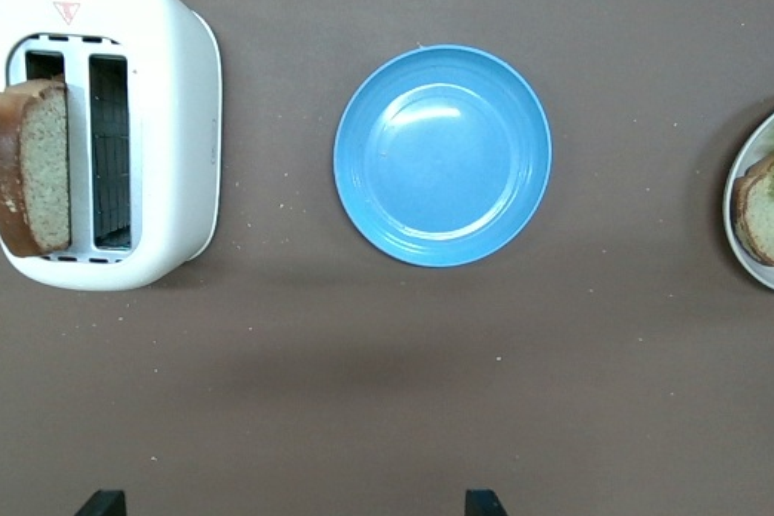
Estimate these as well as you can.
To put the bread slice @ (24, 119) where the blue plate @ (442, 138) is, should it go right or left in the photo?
right
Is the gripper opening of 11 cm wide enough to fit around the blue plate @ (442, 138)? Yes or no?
no
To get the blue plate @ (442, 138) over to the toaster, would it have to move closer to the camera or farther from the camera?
closer
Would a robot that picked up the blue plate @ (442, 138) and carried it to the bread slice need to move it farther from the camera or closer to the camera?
closer
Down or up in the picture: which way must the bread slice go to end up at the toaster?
up
